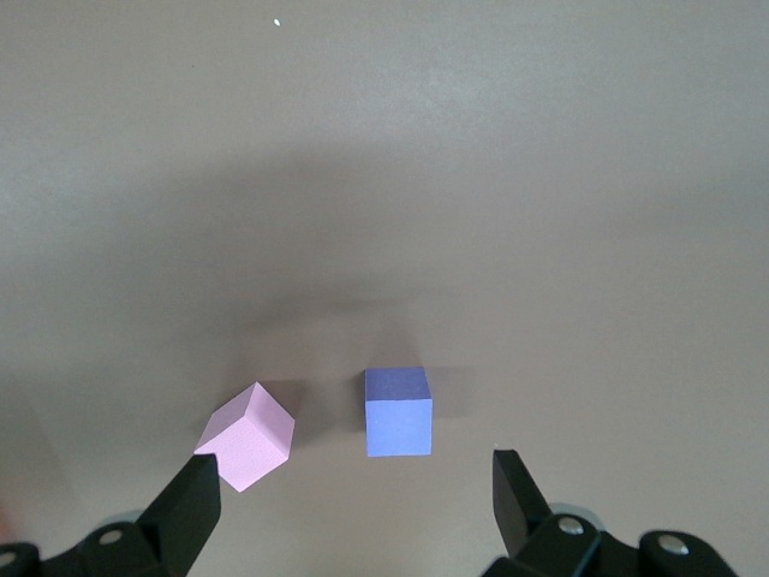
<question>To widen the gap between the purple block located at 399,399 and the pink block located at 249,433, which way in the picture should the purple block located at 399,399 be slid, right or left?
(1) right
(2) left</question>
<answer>1</answer>
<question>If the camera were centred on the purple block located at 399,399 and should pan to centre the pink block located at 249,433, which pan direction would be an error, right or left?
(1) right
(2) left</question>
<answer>1</answer>
